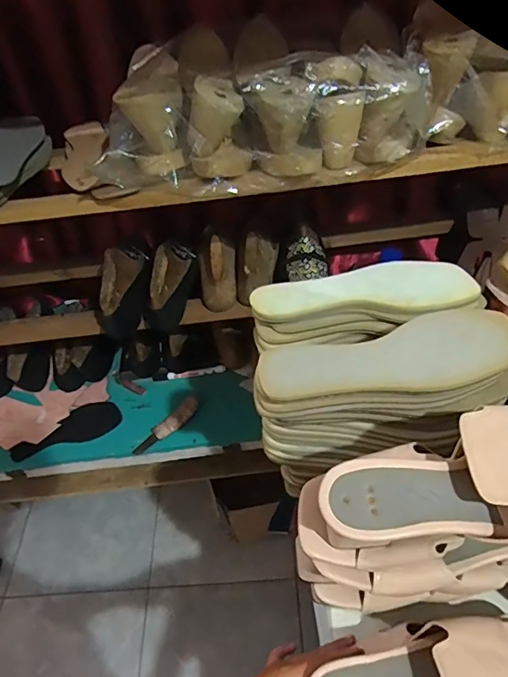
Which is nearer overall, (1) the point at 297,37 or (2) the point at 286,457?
(2) the point at 286,457

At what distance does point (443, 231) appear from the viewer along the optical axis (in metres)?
0.872

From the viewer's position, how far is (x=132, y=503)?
1373mm

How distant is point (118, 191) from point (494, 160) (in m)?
0.471

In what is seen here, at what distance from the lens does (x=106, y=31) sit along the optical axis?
26.10 inches

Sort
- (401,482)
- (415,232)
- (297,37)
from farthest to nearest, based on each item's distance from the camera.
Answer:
(415,232), (297,37), (401,482)

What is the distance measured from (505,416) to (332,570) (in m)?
0.188

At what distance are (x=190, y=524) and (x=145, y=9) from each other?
1.207 metres

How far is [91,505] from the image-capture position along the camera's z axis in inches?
54.27

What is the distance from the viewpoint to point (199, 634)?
1.146 meters

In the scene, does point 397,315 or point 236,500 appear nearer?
point 397,315

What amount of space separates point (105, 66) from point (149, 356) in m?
0.511

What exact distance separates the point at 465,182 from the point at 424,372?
0.623 metres

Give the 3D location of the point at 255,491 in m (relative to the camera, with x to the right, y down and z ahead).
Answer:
(0.004, 0.405, 1.197)

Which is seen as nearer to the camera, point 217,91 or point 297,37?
point 217,91

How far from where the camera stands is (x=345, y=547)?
358mm

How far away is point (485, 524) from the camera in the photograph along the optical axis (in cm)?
33.0

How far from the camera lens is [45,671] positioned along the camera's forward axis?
3.520ft

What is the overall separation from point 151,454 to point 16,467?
0.786ft

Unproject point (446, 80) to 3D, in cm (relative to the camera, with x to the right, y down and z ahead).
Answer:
(22.0, -29.5, 51.8)

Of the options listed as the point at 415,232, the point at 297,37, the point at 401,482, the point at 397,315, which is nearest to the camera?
the point at 401,482

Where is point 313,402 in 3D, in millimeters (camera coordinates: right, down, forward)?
(54, 57, 408)

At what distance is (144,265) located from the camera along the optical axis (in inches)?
30.91
